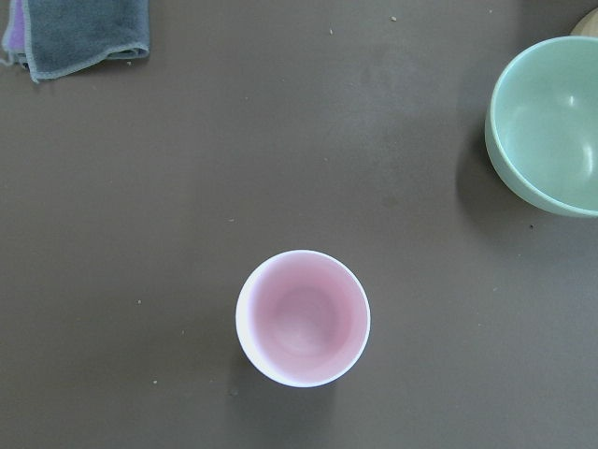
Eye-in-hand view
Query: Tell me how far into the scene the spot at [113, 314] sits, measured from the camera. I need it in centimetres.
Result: Estimated at 33.3 centimetres.
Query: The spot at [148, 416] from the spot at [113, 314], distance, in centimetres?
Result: Estimated: 8.0 centimetres.
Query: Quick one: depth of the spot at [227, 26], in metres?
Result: It's roughly 0.388 metres from the lens.
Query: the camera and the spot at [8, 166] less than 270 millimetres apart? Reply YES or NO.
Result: NO
